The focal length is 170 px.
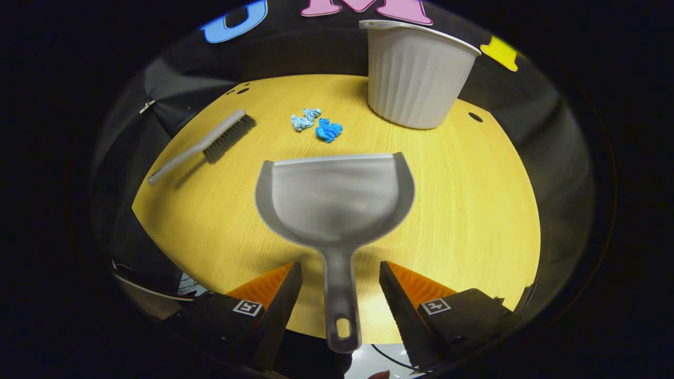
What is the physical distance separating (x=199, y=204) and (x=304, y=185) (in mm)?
215

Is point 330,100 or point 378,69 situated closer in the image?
point 378,69

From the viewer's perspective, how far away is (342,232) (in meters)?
0.204

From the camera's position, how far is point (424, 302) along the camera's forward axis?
0.071 metres

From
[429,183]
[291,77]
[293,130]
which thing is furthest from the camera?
[291,77]

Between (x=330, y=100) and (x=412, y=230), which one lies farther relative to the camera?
(x=330, y=100)

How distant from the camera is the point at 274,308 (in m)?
0.072

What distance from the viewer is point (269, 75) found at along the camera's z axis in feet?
1.699

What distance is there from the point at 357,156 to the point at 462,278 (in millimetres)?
262

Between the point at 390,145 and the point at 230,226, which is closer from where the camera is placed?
the point at 230,226

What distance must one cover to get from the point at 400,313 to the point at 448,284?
0.478 feet

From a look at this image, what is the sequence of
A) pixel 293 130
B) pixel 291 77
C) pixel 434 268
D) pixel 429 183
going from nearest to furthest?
1. pixel 434 268
2. pixel 429 183
3. pixel 293 130
4. pixel 291 77

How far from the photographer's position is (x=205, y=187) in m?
0.254

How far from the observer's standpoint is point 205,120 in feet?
1.324

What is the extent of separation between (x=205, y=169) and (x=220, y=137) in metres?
0.085

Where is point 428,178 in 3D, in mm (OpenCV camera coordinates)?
(146, -28, 243)

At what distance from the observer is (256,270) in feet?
0.604

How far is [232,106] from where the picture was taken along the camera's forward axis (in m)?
0.423

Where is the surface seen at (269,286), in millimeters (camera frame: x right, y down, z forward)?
(-50, 76, 98)

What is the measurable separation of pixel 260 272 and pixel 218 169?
0.238 meters

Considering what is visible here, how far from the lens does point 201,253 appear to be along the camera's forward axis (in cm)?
19.1

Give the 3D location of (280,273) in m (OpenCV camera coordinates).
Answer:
(-0.047, 0.075, 0.119)

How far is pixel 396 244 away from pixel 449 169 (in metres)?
0.182
